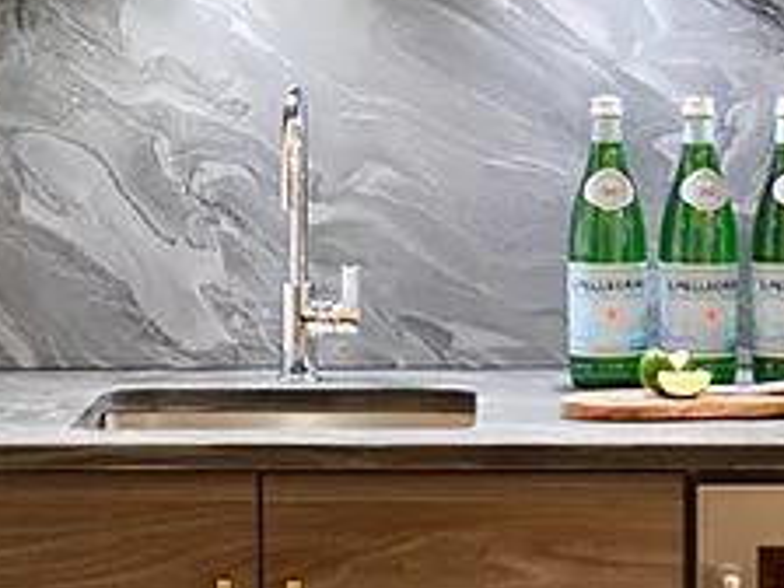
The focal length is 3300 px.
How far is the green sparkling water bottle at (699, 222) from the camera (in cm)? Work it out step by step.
Opposite edges: (699, 95), (699, 368)
Real span ≈ 26.3 cm
Apparent span = 368 − 95 = 273 px
Depth = focal length × real span / apparent span = 3300 × 26.3 / 273 = 317.9 cm
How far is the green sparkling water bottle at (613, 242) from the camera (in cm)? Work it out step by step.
Opposite edges: (608, 94), (608, 389)
Real span ≈ 28.7 cm
Apparent span = 389 − 94 = 295 px
Depth = focal length × real span / apparent span = 3300 × 28.7 / 295 = 321.1 cm
